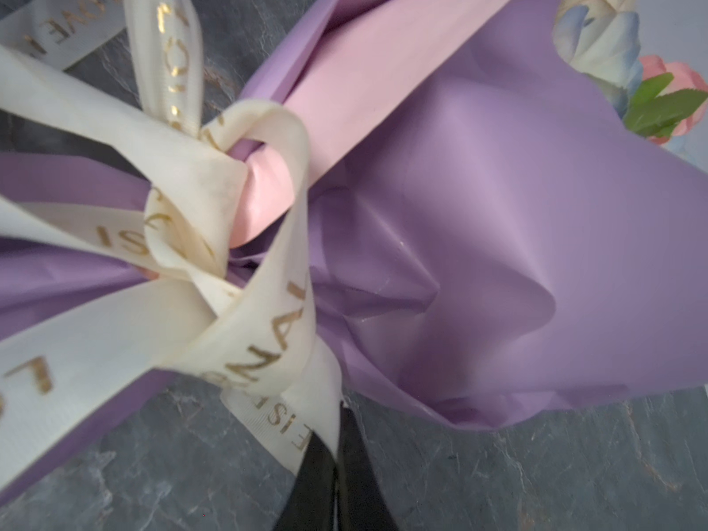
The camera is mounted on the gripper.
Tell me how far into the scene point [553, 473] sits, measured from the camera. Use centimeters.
about 22.7 cm

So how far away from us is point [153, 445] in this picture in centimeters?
about 11.8 cm

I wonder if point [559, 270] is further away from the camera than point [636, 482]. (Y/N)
N

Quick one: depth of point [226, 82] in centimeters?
about 14.3 cm

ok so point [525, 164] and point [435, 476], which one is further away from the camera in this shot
point [435, 476]

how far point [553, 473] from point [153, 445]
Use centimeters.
about 25.8 cm

